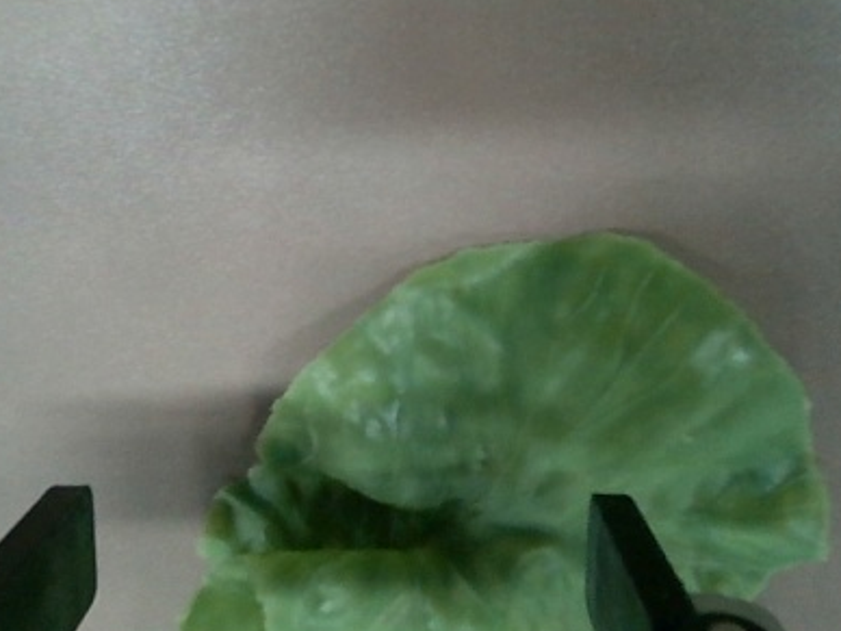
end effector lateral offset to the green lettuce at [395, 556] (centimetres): 1 right
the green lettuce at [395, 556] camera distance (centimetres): 17
